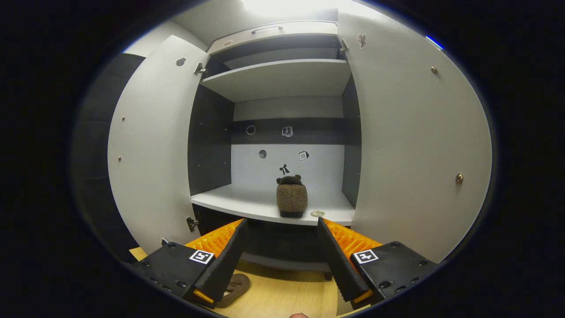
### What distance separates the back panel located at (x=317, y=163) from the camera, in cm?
57.7 cm

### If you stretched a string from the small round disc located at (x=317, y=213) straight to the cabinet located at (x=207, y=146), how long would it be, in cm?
45.9 cm

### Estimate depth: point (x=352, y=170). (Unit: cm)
40.0 cm

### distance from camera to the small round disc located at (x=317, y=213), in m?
0.321 m

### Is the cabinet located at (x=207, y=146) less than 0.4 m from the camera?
no

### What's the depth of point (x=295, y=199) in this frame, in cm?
30.6 cm

